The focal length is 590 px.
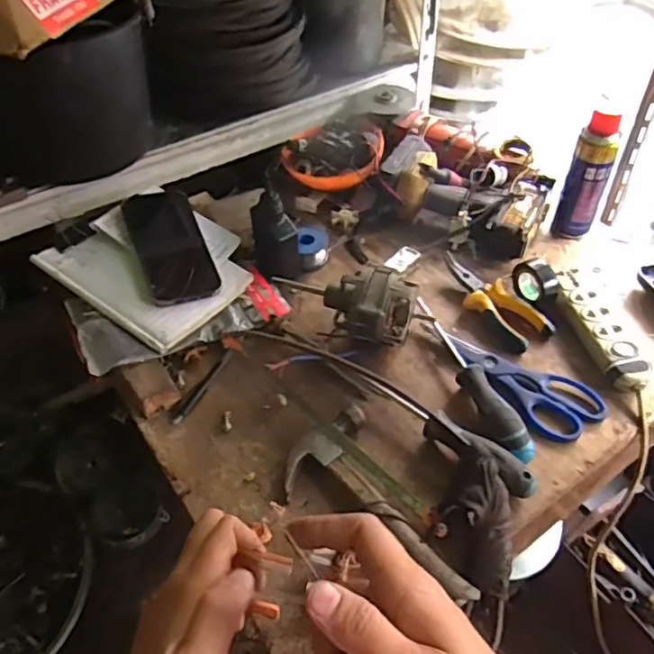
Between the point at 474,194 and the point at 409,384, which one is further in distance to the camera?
the point at 474,194

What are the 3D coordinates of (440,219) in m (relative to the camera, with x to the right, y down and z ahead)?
(0.160, -0.151, 0.833)

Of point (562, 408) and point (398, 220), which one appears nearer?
point (562, 408)

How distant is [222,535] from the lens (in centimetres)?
32.8

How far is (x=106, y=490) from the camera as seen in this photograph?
0.85 meters

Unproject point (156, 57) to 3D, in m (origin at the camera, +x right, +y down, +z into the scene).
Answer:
(-0.224, -0.354, 0.780)

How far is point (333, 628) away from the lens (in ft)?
0.81

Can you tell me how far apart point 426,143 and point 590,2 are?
52.2 cm

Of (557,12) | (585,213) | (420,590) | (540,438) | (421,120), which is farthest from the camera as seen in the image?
(557,12)

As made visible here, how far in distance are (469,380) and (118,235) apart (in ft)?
1.44

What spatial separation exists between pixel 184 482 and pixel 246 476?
0.192 ft

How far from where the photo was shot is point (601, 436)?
588mm

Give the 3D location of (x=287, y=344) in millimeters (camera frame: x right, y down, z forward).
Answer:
(-46, 20, 690)

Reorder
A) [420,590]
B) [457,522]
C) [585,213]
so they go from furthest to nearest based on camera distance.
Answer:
[585,213] → [457,522] → [420,590]

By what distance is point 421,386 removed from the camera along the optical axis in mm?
639

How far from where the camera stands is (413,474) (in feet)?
1.85

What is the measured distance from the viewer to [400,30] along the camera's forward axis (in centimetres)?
106.1

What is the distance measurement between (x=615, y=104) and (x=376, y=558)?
946 mm

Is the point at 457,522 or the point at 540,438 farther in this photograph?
the point at 540,438

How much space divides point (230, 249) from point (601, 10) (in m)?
0.85

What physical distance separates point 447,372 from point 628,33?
779 millimetres

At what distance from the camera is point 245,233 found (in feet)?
2.50

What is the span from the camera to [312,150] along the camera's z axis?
83.6 centimetres
